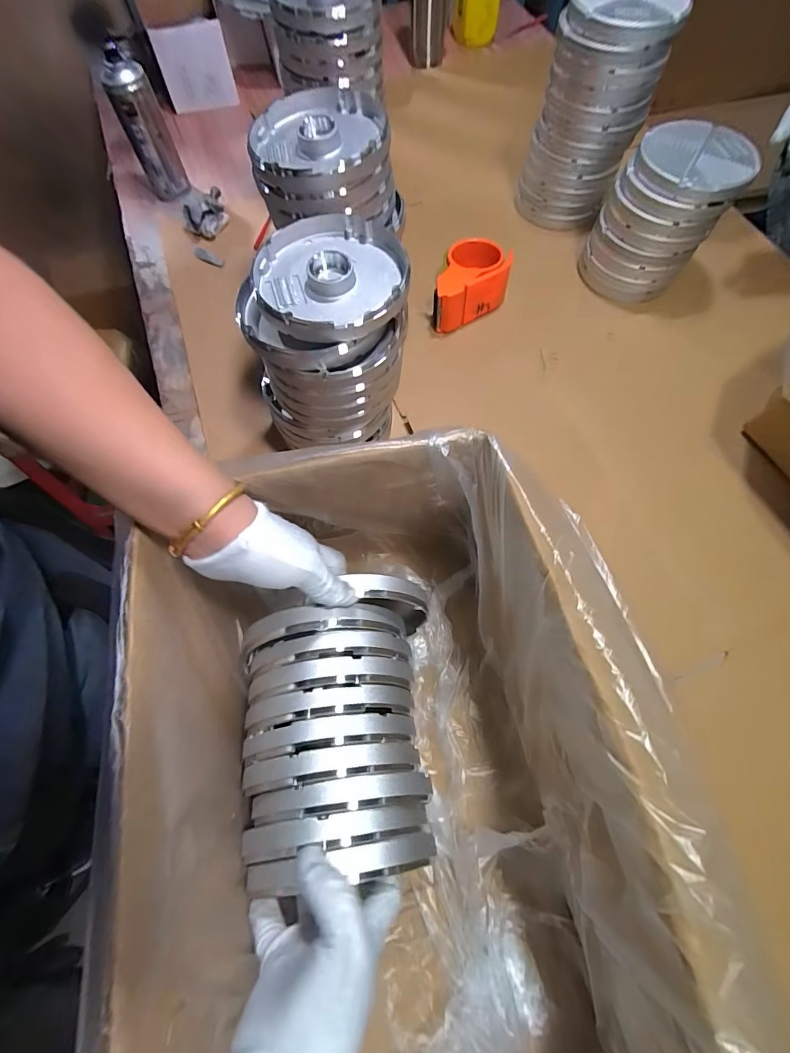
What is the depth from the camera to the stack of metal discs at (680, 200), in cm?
58.0
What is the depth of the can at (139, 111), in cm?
67.5
